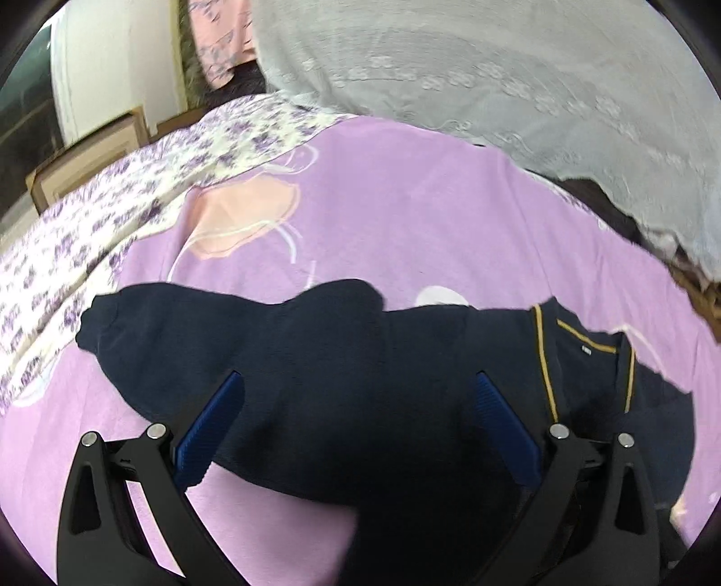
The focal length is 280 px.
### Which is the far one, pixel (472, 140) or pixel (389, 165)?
pixel (472, 140)

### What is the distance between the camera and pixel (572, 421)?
about 14.8 cm

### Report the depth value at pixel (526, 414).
about 7.2 cm

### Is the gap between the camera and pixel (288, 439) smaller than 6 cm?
no

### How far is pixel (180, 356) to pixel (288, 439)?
about 9.6 cm

